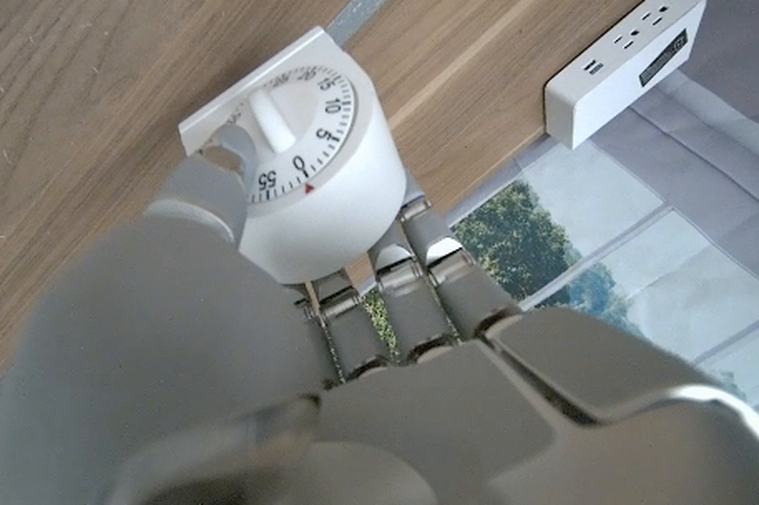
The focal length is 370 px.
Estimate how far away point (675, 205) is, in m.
0.408
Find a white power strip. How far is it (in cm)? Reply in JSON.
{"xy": [638, 52], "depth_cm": 36.7}
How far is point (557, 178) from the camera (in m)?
0.465
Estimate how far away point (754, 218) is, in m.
0.378
